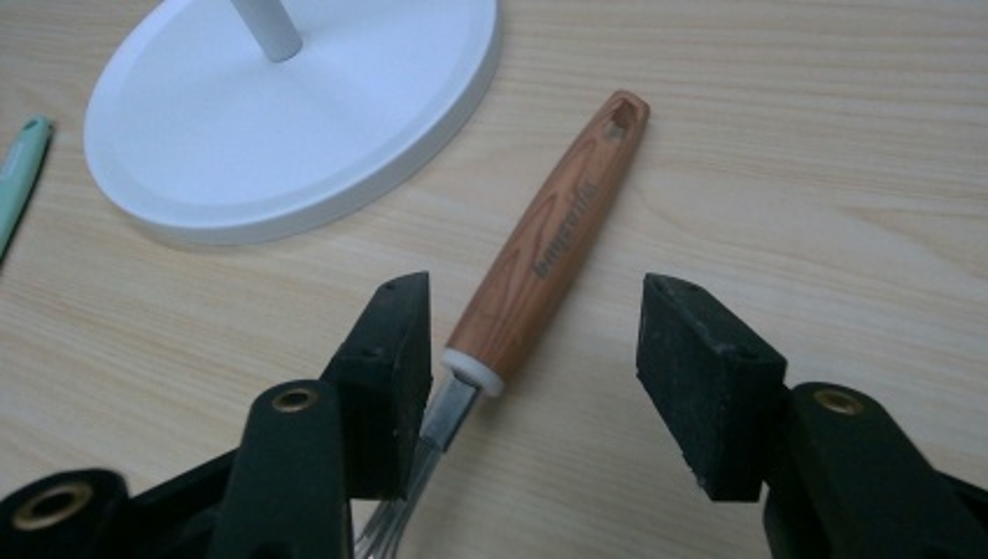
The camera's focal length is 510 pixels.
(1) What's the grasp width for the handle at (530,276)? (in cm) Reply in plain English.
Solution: The real-world width of the handle at (530,276) is close to 2.3 centimetres.
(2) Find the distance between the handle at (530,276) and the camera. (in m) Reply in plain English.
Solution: The distance from the camera to the handle at (530,276) is 0.150 metres.
